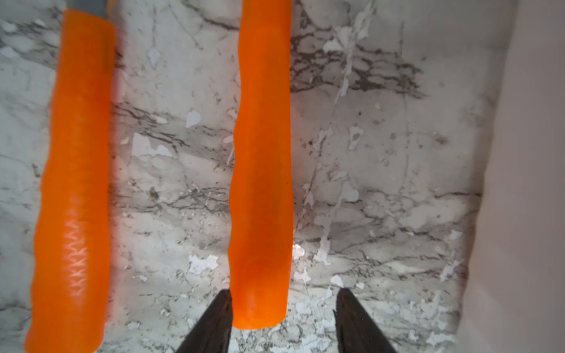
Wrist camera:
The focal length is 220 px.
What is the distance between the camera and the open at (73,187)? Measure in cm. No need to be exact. 8 cm
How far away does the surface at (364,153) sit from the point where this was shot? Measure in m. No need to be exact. 0.10 m
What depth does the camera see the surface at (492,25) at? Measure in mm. 87 mm
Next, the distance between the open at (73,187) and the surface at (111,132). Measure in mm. 25 mm
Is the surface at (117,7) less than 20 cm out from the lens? yep
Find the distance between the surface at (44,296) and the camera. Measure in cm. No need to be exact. 9 cm
